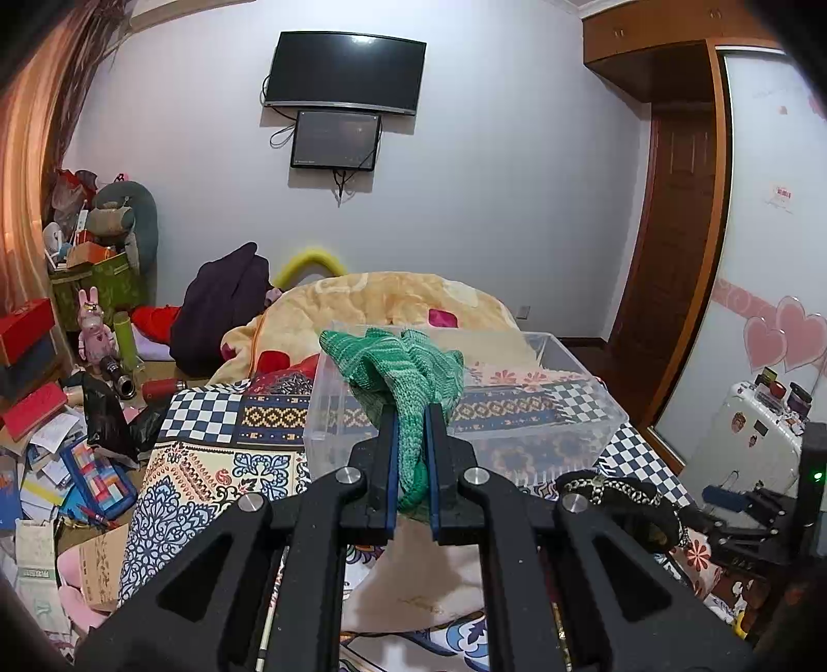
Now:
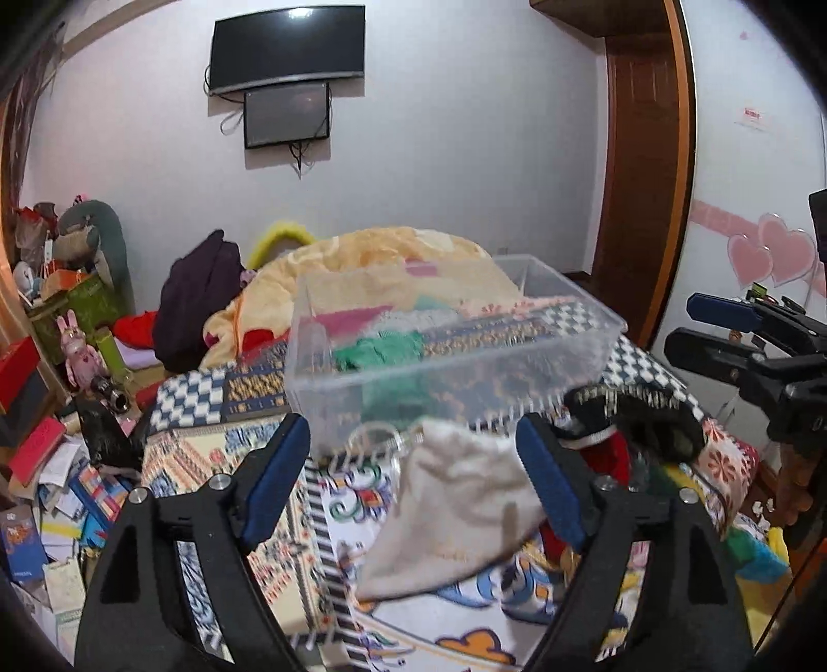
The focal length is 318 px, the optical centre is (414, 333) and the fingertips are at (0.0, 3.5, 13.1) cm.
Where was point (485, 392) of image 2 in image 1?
[485, 462]
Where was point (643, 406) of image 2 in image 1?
[626, 499]
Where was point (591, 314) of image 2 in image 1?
[599, 396]
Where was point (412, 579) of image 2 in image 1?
[387, 621]
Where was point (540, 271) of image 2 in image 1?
[556, 348]
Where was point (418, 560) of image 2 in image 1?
[395, 605]
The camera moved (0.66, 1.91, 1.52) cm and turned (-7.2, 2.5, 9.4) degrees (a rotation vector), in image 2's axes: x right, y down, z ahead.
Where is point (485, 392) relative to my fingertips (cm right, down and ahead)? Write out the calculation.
Same point in image 1: (485, 462)
Lens distortion: too large to triangulate
Estimated depth ~ 21.4 cm
Right of the camera ~ 4.9 cm
Down from the camera ~ 4.1 cm
Offset = (right, down, depth) - fingertips = (4.9, 4.1, 21.4) - (0.0, 3.5, 13.1) = (4.9, 0.6, 8.3) cm
Between the fingers? no
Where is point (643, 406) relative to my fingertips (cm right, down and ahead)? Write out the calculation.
Same point in image 1: (626, 499)
Lens distortion: too large to triangulate
Estimated depth ~ 13.9 cm
Right of the camera ~ 12.7 cm
Down from the camera ~ 4.0 cm
Offset = (right, down, depth) - fingertips = (12.7, 4.0, 13.9) - (0.0, 3.5, 13.1) = (12.7, 0.5, 0.8) cm
Between the fingers? no
